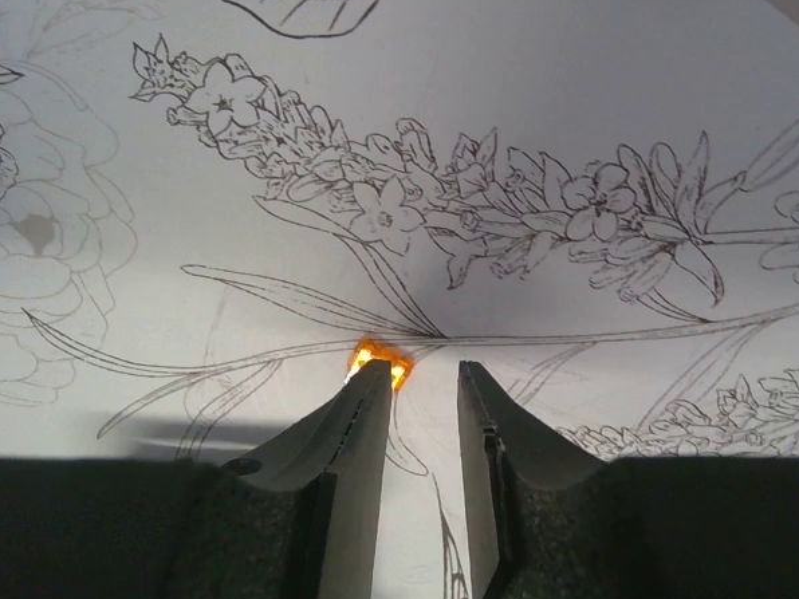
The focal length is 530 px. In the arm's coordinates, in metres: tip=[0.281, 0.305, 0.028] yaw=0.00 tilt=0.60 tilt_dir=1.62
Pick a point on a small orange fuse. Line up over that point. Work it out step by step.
Small orange fuse: pixel (366, 346)
Going straight down, the gripper lands at: (416, 350)
Offset right in the picture ≈ -0.016 m
Offset up in the picture ≈ 0.001 m
Picture right, in the arm's axes = (cos(yaw), sin(yaw)) = (cos(0.00), sin(0.00)) = (1.000, 0.000)
Picture up, in the arm's axes = (-sin(yaw), cos(yaw)) = (0.000, 1.000)
Move = offset right × picture right + offset up × picture up = -0.016 × (1.000, 0.000) + 0.001 × (0.000, 1.000) = (-0.016, 0.001) m
Goal = tip + move = (0.281, 0.305) + (-0.016, 0.001) = (0.265, 0.306) m
Length of the move = √((-0.016)² + 0.001²) = 0.016 m
Already lined up (within 0.02 m)? 0.016 < 0.02, so yes
